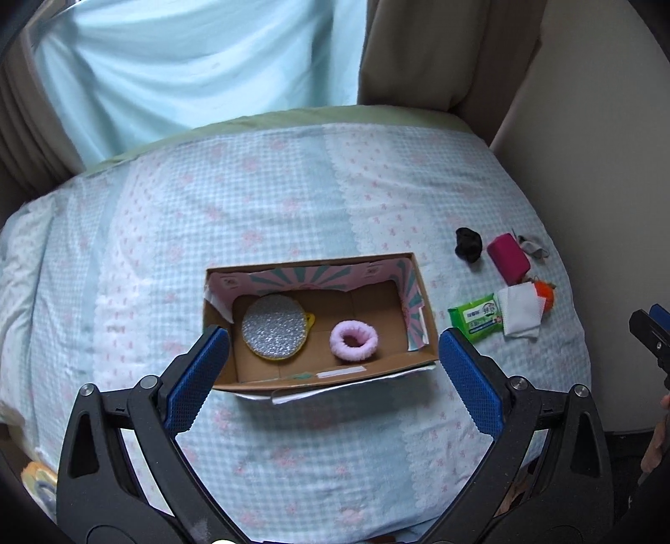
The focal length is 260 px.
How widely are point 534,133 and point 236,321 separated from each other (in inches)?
40.81

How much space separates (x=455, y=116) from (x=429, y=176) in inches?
16.50

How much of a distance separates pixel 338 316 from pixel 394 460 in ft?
0.903

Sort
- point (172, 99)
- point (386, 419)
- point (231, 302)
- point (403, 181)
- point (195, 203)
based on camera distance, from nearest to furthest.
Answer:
point (386, 419) < point (231, 302) < point (195, 203) < point (403, 181) < point (172, 99)

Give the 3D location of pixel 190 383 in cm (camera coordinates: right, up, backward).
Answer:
(-5.0, -4.3, -7.2)

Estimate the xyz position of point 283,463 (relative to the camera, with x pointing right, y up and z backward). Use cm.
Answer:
(-8.3, -33.0, -31.1)

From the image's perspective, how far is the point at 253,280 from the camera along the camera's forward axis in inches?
14.96

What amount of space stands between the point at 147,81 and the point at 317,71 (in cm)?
65.0

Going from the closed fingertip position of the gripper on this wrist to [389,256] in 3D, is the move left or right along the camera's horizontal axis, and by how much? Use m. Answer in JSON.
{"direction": "right", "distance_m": 0.080}

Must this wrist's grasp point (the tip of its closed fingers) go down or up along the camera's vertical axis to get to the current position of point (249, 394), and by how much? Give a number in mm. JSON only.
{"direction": "down", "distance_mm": 140}

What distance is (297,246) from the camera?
1.610 ft

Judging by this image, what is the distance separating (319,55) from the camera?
0.722 m

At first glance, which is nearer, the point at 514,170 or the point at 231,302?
the point at 231,302

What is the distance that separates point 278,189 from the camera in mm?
547

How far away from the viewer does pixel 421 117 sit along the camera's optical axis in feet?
2.374

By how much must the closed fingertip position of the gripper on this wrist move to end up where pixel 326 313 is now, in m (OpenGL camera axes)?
(-0.015, -0.061, -0.303)

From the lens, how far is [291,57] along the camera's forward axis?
0.704 meters

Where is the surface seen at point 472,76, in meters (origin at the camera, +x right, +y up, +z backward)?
(0.468, 0.617, -0.629)

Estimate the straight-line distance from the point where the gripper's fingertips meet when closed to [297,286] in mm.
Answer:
303

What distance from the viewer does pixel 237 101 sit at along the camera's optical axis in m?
0.796

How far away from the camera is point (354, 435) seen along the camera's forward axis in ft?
1.122

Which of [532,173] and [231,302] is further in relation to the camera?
[532,173]

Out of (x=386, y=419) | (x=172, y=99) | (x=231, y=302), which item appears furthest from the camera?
(x=172, y=99)

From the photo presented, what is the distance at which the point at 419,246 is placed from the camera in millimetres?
506

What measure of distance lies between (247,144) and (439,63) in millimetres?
631

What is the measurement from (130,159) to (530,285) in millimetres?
1125

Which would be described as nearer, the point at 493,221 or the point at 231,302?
the point at 231,302
